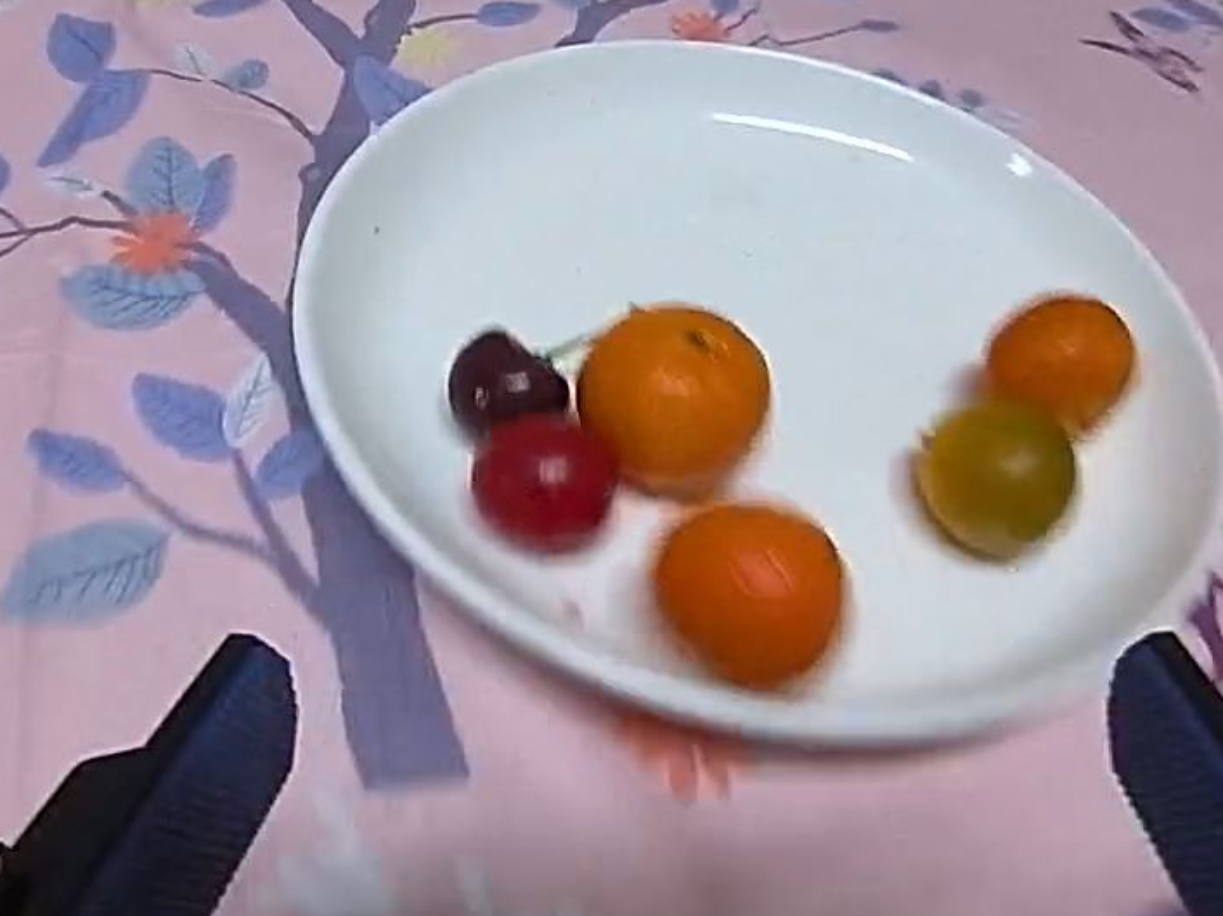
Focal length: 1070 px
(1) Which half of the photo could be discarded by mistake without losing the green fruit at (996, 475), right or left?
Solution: Left
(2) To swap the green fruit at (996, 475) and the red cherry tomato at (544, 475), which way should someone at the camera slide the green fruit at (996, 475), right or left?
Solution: Left
